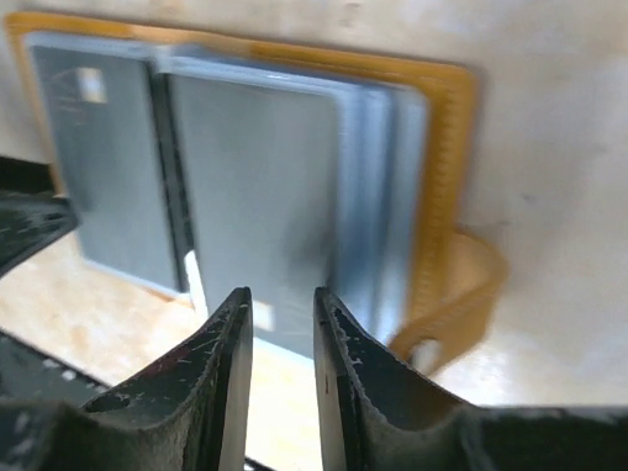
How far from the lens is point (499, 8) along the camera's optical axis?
0.354 ft

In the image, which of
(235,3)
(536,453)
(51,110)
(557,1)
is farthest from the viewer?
(51,110)

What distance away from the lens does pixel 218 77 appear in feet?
0.443

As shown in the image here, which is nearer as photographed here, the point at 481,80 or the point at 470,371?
the point at 481,80

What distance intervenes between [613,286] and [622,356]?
2.0 centimetres

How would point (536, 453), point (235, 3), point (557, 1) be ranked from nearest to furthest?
1. point (536, 453)
2. point (557, 1)
3. point (235, 3)

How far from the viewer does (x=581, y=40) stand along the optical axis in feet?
0.340

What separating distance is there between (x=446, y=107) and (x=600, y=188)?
0.121 ft

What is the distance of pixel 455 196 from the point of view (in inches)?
5.14

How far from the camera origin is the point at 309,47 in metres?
0.133

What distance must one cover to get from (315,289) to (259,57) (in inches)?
2.54

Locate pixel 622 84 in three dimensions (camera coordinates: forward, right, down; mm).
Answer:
(104, 60, -29)

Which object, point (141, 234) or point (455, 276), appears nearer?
point (455, 276)

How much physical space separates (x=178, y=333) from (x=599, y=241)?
16.9 cm

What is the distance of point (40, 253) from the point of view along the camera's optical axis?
0.855ft

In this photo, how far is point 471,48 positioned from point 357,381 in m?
0.075

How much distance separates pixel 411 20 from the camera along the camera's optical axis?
118 mm

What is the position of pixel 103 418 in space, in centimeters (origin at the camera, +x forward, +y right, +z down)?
(6.2, -2.5, 2.2)

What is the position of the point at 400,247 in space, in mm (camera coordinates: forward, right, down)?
(139, 22, 3)

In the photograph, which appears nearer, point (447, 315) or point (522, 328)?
point (447, 315)

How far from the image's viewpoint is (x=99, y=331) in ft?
0.877

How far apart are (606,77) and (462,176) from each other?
0.037 meters

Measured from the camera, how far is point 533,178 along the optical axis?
0.121 metres
